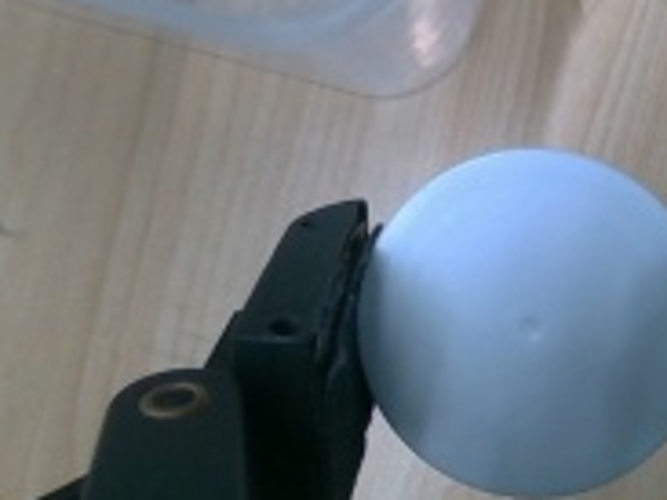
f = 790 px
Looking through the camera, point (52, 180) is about 27.7 centimetres away.
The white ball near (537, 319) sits 8.4 centimetres from the camera.
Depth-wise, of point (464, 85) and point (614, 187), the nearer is point (614, 187).
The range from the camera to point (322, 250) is 9.2 centimetres.
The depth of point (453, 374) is 8.6 centimetres.
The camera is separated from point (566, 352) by 8.3 centimetres.
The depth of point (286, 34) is 25.3 centimetres.
